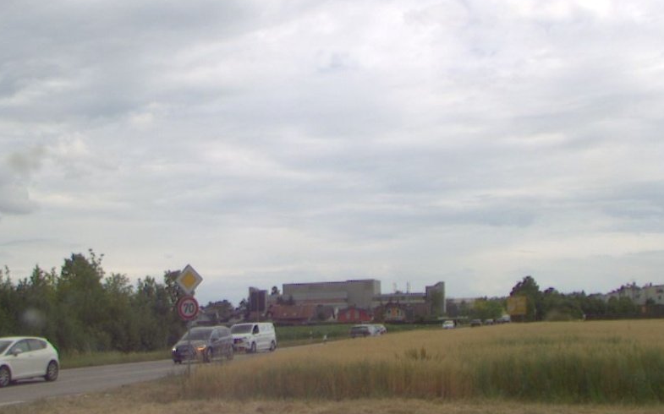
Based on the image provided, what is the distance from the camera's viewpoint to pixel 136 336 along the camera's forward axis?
57894 mm

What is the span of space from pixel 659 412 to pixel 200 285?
38.8 feet

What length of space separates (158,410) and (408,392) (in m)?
5.05

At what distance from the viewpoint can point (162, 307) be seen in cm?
6619

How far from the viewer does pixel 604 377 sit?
16538 mm

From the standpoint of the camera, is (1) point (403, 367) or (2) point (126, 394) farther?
(2) point (126, 394)

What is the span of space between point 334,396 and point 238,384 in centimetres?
285

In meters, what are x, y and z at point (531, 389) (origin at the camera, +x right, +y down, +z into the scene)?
(3.84, 3.43, 16.46)

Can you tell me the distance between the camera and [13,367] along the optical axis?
2344cm

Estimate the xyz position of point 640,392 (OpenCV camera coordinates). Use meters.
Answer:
(5.66, 3.33, 15.89)

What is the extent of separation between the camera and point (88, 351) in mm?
43037

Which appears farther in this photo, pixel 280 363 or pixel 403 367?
pixel 280 363

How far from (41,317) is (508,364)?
3756 centimetres

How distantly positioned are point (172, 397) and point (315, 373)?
3609 millimetres

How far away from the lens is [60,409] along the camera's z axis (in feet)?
47.5

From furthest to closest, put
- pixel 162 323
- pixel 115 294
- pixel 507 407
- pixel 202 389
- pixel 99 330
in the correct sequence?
pixel 162 323 → pixel 115 294 → pixel 99 330 → pixel 202 389 → pixel 507 407

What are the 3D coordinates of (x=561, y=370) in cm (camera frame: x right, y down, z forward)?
(437, 306, 1643)

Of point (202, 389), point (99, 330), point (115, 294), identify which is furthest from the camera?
point (115, 294)

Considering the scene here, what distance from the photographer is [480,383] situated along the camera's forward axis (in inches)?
646

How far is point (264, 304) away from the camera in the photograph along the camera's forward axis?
6592 cm

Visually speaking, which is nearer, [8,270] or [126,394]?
[126,394]

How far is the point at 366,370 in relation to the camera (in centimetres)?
1695

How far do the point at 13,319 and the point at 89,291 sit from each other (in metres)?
11.0
